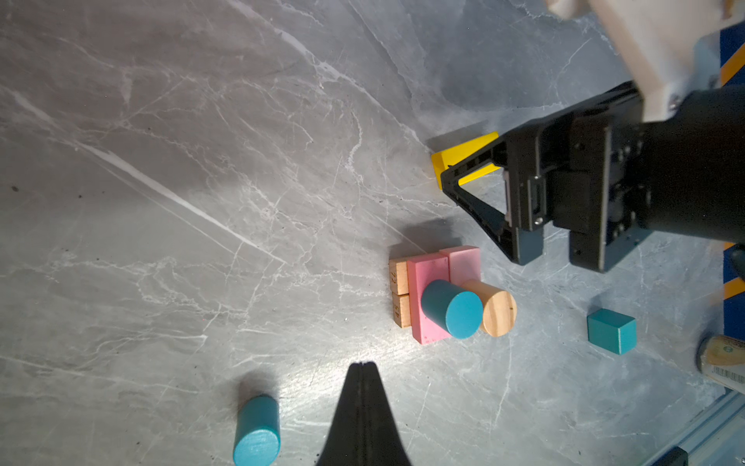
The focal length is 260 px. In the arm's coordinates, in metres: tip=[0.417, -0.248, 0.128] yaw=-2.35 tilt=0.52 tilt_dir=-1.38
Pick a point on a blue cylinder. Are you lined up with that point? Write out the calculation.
Blue cylinder: pixel (451, 305)
Going straight down, the gripper lands at: (314, 293)
Offset right in the image ~ 0.079 m
Offset up in the image ~ 0.002 m
Image right, in the arm's axes = (cos(yaw), sin(yaw)) = (cos(-2.35), sin(-2.35)) = (-0.703, -0.711)
Image up, in the arm's axes = (-sin(yaw), cos(yaw)) = (0.711, -0.703)
Move = offset right * image right + offset up * image up = 0.079 * (-0.703, -0.711) + 0.002 * (0.711, -0.703) = (-0.054, -0.058) m
Target = tip + move = (0.417, -0.248) + (-0.054, -0.058) = (0.363, -0.306) m
Distance to move = sqrt((-0.054)**2 + (-0.058)**2) = 0.079 m
Lined up (within 0.02 m)? 0.079 >= 0.02, so no
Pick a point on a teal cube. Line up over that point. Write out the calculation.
Teal cube: pixel (611, 327)
Going straight down, the gripper lands at: (314, 293)
Offset right in the image ~ 0.311 m
Offset up in the image ~ -0.058 m
Image right, in the arm's axes = (cos(yaw), sin(yaw)) = (cos(-2.35), sin(-2.35)) = (-0.703, -0.711)
Image up, in the arm's axes = (-sin(yaw), cos(yaw)) = (0.711, -0.703)
Move = offset right * image right + offset up * image up = 0.311 * (-0.703, -0.711) + (-0.058) * (0.711, -0.703) = (-0.260, -0.180) m
Target = tip + move = (0.417, -0.248) + (-0.260, -0.180) = (0.157, -0.428) m
Distance to move = sqrt((-0.260)**2 + (-0.180)**2) = 0.316 m
Lined up already (within 0.02 m)? 0.316 >= 0.02, so no
